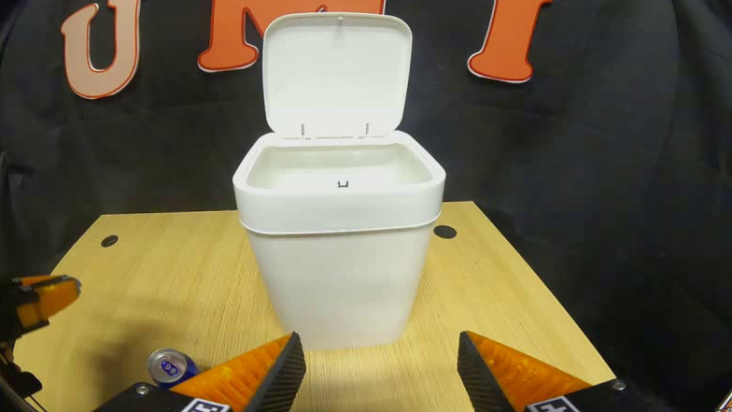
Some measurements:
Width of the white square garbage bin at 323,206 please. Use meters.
Approximately 0.191 meters.
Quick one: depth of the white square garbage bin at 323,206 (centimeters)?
I'd estimate 24.2 centimeters.
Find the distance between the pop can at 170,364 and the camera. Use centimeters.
Approximately 22.4 centimeters.
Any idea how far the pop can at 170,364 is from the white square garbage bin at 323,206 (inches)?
I get 10.3 inches.
